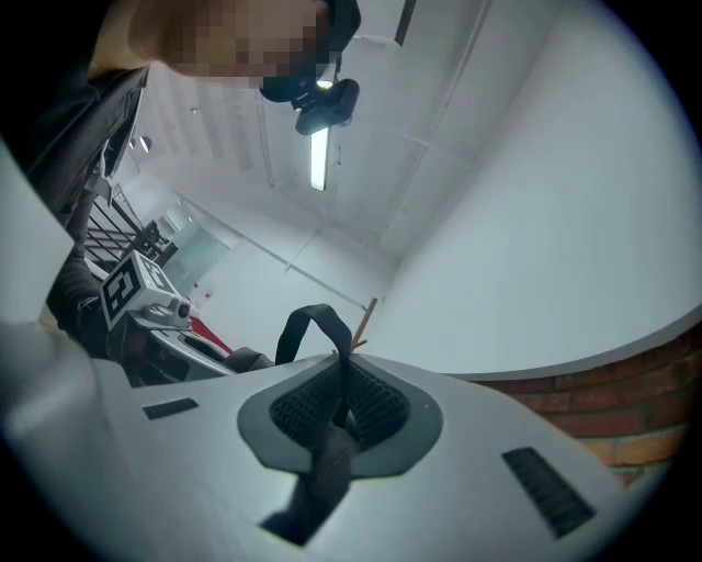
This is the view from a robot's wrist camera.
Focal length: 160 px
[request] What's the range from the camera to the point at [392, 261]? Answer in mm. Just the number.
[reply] 2610
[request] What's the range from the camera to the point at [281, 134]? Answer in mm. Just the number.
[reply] 2002
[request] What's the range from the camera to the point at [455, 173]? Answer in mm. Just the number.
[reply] 1278
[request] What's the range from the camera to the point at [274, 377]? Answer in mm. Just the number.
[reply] 70
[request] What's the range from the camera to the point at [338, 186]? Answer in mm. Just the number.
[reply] 2181
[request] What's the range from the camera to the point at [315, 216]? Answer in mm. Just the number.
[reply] 2787
